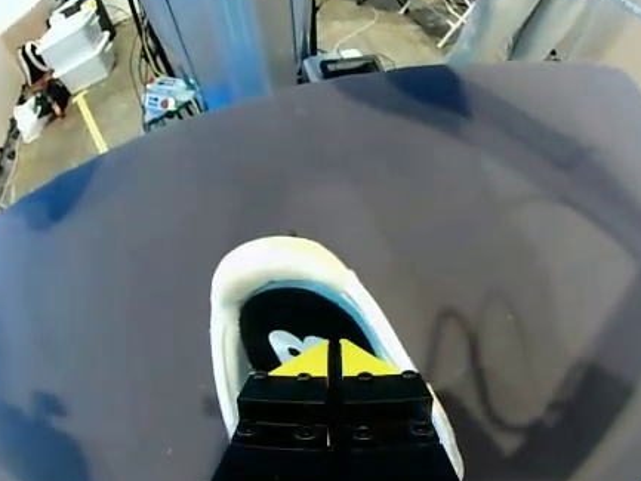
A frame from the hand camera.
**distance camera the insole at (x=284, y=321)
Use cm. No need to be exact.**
Roughly 11 cm from the viewpoint.

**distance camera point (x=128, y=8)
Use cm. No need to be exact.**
Roughly 170 cm from the viewpoint.

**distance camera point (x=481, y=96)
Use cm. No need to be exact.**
Roughly 30 cm from the viewpoint.

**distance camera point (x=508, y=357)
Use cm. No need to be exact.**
Roughly 20 cm from the viewpoint.

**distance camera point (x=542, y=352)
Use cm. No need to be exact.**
Roughly 20 cm from the viewpoint.

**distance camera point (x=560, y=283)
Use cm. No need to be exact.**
Roughly 22 cm from the viewpoint.

